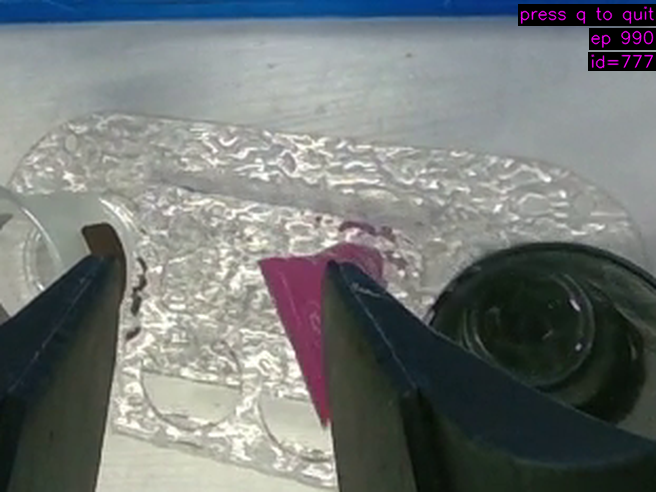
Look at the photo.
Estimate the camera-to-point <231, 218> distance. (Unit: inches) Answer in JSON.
{"answer_in": 14.8}
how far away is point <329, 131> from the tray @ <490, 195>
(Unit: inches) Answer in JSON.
{"answer_in": 2.9}
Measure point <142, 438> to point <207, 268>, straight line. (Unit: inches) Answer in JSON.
{"answer_in": 3.3}
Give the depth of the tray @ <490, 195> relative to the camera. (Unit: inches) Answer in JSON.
{"answer_in": 14.2}
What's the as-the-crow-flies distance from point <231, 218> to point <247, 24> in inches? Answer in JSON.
{"answer_in": 3.5}
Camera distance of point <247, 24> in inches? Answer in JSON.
{"answer_in": 14.4}
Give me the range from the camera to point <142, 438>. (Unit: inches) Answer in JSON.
{"answer_in": 15.3}
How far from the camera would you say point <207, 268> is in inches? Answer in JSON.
{"answer_in": 14.9}
